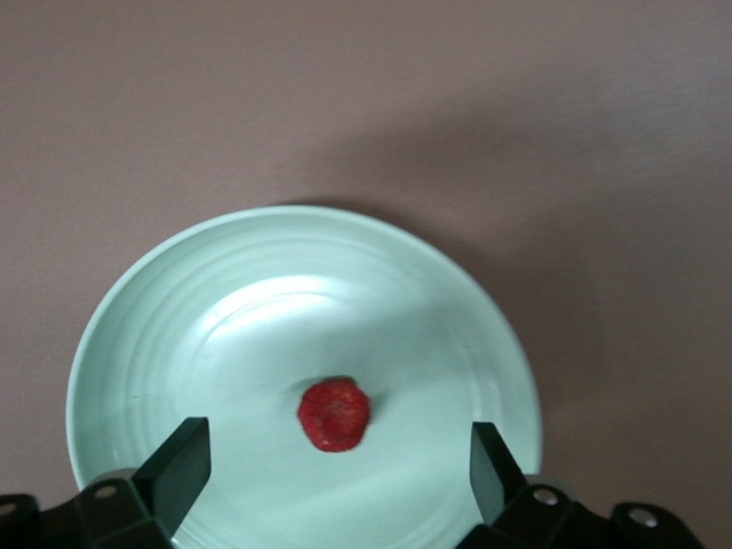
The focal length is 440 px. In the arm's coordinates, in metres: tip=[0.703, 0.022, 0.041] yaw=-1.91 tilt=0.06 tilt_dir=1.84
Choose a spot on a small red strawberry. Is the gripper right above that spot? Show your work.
Small red strawberry: pixel (334, 412)
Going straight down, the gripper lands at: (346, 428)
Offset right in the image ≈ -0.005 m
Offset up in the image ≈ 0.007 m
Image right, in the arm's axes = (cos(yaw), sin(yaw)) = (cos(-1.91), sin(-1.91)) = (-0.333, -0.943)
Image up, in the arm's axes = (-sin(yaw), cos(yaw)) = (0.943, -0.333)
Move = offset right · image right + offset up · image up = -0.005 · (-0.333, -0.943) + 0.007 · (0.943, -0.333) = (0.008, 0.002) m
New position = tip + move = (0.703, 0.022) + (0.008, 0.002) = (0.711, 0.024) m
Length of the move = √(0.008² + 0.002²) = 0.008 m
Lined up (within 0.02 m)? 0.008 < 0.02, so yes
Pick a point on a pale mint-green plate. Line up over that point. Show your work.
Pale mint-green plate: pixel (257, 303)
Going straight down, the gripper lands at: (346, 428)
Offset right in the image ≈ -0.039 m
Offset up in the image ≈ 0.049 m
Image right, in the arm's axes = (cos(yaw), sin(yaw)) = (cos(-1.91), sin(-1.91)) = (-0.333, -0.943)
Image up, in the arm's axes = (-sin(yaw), cos(yaw)) = (0.943, -0.333)
Move = offset right · image right + offset up · image up = -0.039 · (-0.333, -0.943) + 0.049 · (0.943, -0.333) = (0.059, 0.020) m
New position = tip + move = (0.703, 0.022) + (0.059, 0.020) = (0.762, 0.042) m
Length of the move = √(0.059² + 0.020²) = 0.062 m
Lined up to begin with (within 0.02 m)? 0.062 ≥ 0.02, so no
